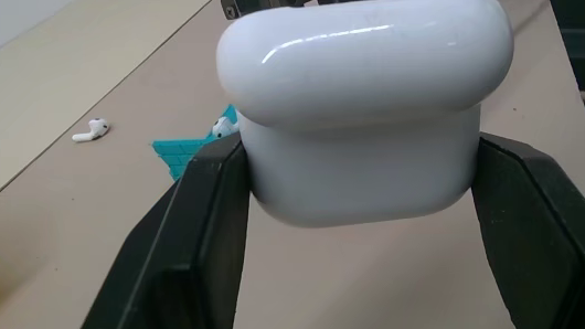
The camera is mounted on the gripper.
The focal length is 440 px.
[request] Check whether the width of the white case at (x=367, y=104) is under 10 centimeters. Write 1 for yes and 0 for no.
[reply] 1
